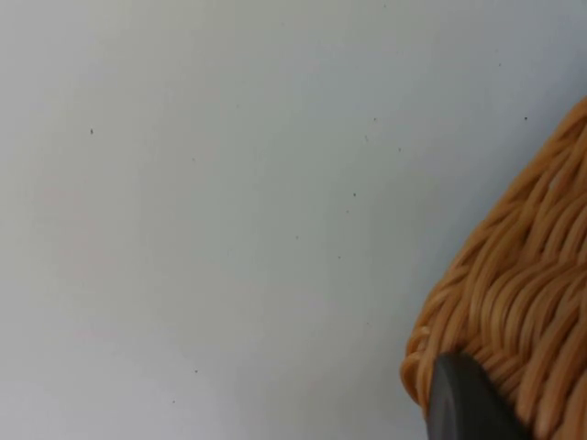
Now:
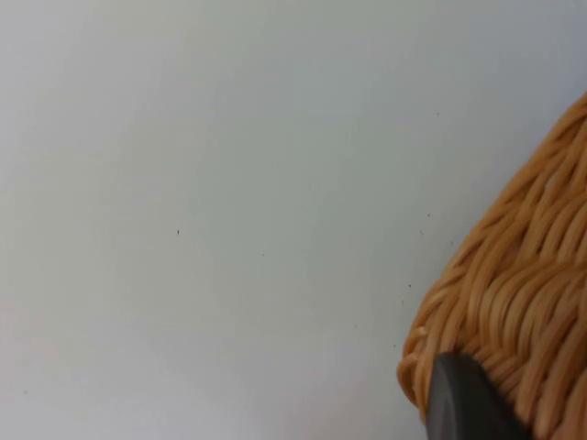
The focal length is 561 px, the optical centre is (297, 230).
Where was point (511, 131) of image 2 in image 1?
[464, 23]
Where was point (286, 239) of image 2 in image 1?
[220, 139]
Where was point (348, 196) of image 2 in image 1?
[287, 92]
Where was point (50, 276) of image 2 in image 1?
out of view
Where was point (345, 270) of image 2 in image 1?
[286, 174]
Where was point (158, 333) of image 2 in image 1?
[77, 241]
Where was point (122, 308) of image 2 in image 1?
[32, 214]
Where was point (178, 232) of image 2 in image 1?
[93, 128]
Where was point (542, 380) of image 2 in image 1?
on the gripper
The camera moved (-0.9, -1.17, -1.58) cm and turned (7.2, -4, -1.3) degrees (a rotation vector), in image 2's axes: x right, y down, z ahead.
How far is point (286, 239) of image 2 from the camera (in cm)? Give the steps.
Match in image 1: (220, 139)
Lens distortion: small
With the camera's turn undone = (220, 139) rotated by (-7.2, 4, 1.3) degrees = (262, 209)
Disparity in y = 209 − 239 = -30 px
Pixels from centre = 209 − 230 = -21 px
Depth = (focal length × move down − pixels from centre × move ahead) ÷ disparity = (561 × (-1.17) − (-21) × (-1.58)) ÷ (-30) = (-656.37 − 33.18) ÷ (-30) = -689.55 ÷ (-30) = 23.0 cm
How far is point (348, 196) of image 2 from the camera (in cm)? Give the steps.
Match in image 1: (287, 92)
Lens distortion: small
With the camera's turn undone = (287, 92) rotated by (-7.2, 4, 1.3) degrees = (328, 165)
Disparity in y = 165 − 196 = -31 px
Pixels from centre = 165 − 230 = -65 px
Depth = (focal length × move down − pixels from centre × move ahead) ÷ disparity = (561 × (-1.17) − (-65) × (-1.58)) ÷ (-31) = (-656.37 − 102.7) ÷ (-31) = -759.07 ÷ (-31) = 24.5 cm
